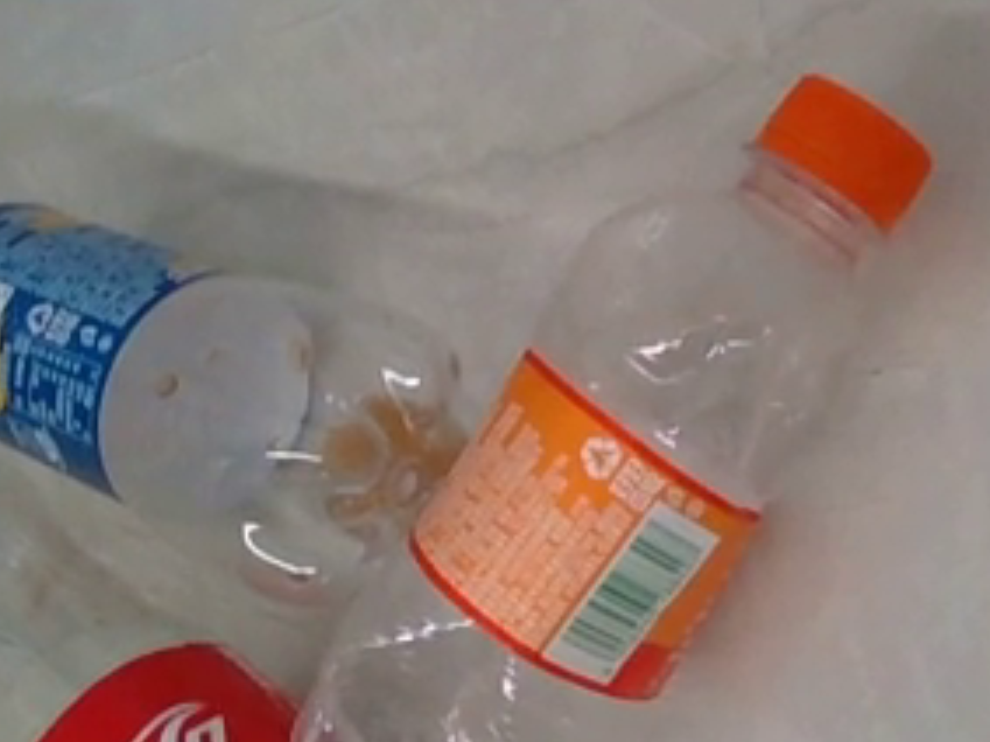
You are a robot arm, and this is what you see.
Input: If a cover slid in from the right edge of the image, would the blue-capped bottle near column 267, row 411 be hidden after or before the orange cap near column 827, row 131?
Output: after
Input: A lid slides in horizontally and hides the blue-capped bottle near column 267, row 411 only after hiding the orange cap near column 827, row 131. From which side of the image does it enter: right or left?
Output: right
